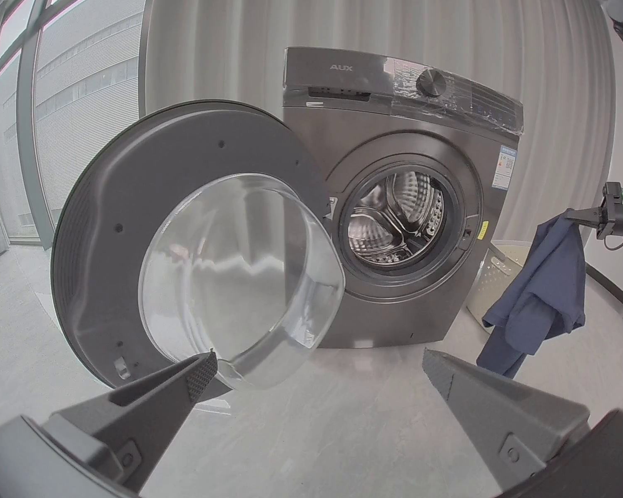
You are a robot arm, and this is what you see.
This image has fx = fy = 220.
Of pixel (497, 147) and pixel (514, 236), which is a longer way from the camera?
Pixel (514, 236)

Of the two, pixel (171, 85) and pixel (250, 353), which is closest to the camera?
Pixel (250, 353)

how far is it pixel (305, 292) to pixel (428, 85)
Approximately 46 cm

